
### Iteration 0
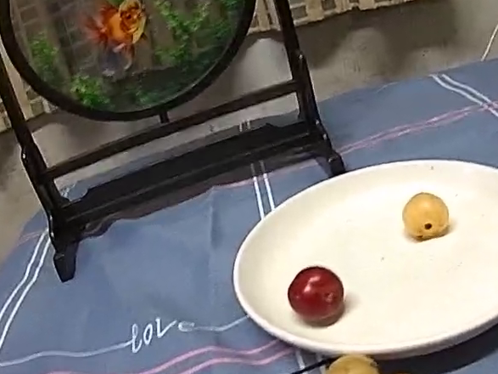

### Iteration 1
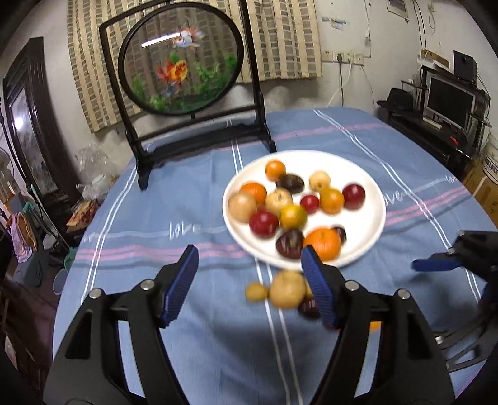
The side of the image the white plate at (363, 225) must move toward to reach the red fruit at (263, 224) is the left.
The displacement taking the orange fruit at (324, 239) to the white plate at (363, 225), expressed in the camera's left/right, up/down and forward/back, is 8.9 cm to the right, 0.4 cm up and 5.3 cm forward.
